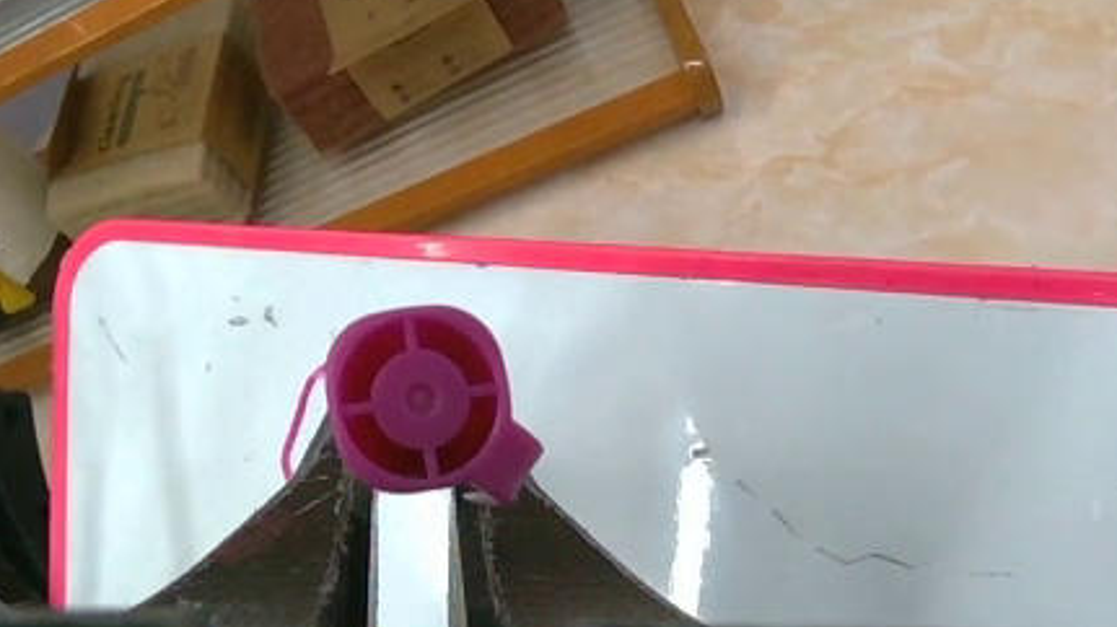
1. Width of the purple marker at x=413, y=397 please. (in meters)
Approximately 0.017m
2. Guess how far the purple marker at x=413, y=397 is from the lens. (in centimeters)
Approximately 9.8cm
